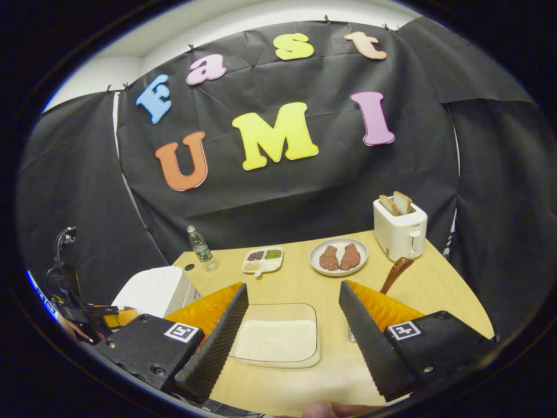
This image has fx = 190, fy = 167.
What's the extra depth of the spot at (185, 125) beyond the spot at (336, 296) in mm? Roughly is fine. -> ~336 millimetres
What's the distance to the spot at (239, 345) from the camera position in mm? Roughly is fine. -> ~321 millimetres
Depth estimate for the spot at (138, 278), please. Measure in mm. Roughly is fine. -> ~408 millimetres
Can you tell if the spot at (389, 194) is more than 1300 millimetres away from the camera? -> no
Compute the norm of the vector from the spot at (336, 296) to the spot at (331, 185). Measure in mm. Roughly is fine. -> ~550 millimetres
